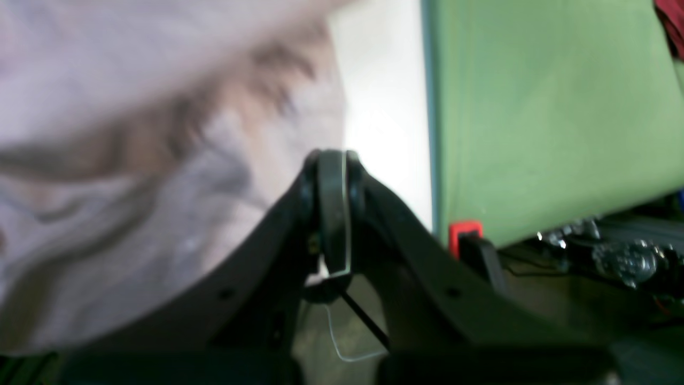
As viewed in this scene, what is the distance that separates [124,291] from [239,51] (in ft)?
0.46

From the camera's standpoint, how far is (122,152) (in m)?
0.14

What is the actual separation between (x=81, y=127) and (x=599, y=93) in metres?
0.41

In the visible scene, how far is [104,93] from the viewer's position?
13.9cm

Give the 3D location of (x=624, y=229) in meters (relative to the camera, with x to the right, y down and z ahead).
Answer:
(0.478, 0.062, 0.489)

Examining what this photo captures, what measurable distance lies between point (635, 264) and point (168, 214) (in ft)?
2.00

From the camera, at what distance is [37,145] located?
0.432 ft

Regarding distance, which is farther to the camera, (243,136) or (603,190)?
(603,190)

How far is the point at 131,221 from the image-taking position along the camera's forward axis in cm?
14.8

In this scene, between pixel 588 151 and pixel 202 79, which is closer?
pixel 202 79

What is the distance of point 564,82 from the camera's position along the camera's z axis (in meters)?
0.26

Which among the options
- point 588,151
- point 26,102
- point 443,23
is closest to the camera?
point 26,102

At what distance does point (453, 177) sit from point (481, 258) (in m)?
0.06

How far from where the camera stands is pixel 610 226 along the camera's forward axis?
50.1cm

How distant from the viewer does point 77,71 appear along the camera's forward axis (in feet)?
0.44

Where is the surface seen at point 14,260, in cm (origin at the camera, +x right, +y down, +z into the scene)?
(-15.2, 3.1, 13.3)

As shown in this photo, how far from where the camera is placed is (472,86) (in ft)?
0.72

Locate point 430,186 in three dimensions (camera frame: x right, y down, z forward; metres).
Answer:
(0.065, -0.004, 0.215)

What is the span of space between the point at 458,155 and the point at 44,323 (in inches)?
10.31

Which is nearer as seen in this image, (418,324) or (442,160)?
(418,324)

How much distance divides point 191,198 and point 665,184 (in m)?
0.51

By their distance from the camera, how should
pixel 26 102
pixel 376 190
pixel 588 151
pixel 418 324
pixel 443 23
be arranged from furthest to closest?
pixel 588 151 → pixel 443 23 → pixel 26 102 → pixel 376 190 → pixel 418 324

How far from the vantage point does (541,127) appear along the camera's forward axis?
0.25 metres
